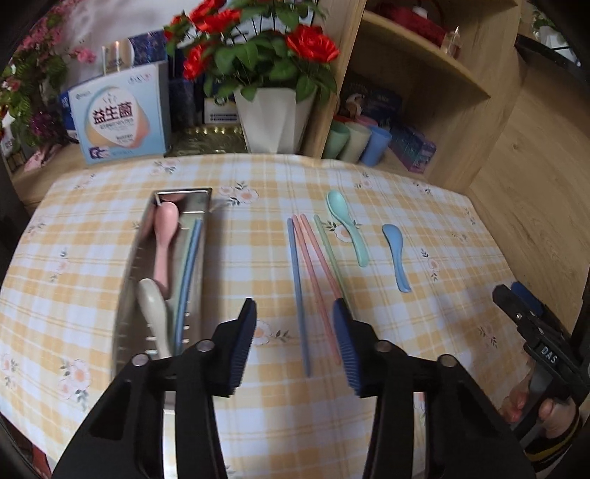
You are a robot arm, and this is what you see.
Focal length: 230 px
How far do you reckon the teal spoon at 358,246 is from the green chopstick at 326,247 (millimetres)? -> About 48 mm
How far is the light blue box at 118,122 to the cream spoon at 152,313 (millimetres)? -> About 478 mm
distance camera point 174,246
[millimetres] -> About 285 mm
